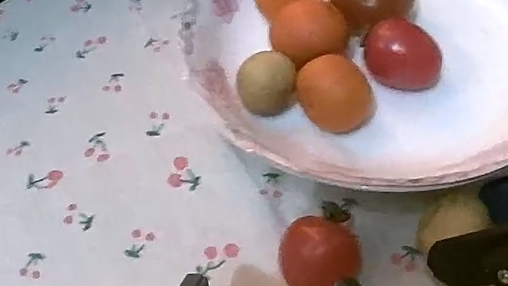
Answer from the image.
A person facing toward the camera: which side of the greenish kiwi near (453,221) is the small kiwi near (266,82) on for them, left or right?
right
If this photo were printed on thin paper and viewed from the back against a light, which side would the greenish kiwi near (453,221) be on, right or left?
left
